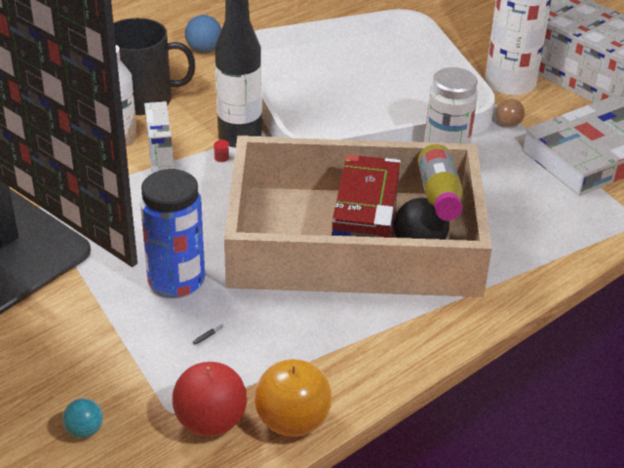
Along the viewing direction, how far away is the cap @ x=221, y=151? I need it in feet. Leave out the unit. -> 4.9
Work out how far the surface at x=447, y=225 is from the camera's viewpoint. I need it in feet. Leave out the unit. -> 4.4
Estimate depth: the ball @ x=510, y=112. I need it in feet. Leave out the unit. -> 5.1
Given the surface at x=136, y=212 and the jar @ x=173, y=232, return the one farther from the camera. -> surface at x=136, y=212
the camera and the surface at x=143, y=212 more than 3 ft apart? Answer yes or no. -> Yes
Say the depth of the surface at x=112, y=201. I need it in feet. Leave out the unit. -> 3.6
depth from camera for the surface at x=67, y=108
I need it in feet. Leave out the unit. -> 3.5
